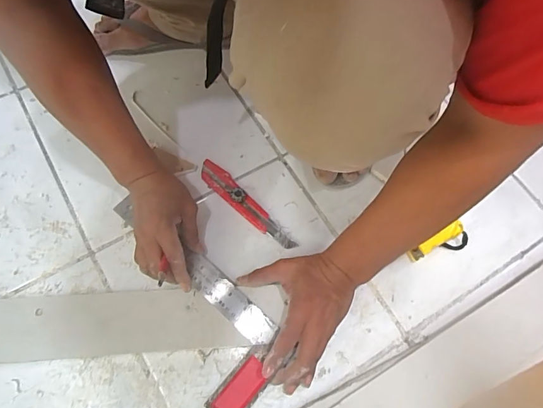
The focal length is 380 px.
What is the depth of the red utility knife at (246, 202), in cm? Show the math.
Edges: (202, 165), (296, 247)
Physical size parallel to the image plane ≈ 17.3 cm
Size in the image = sqrt((296 - 202)^2 + (247 - 165)^2) = 125 px
Depth = focal length * physical size / size in the image = 380 * 17.3 / 125 = 52.6 cm
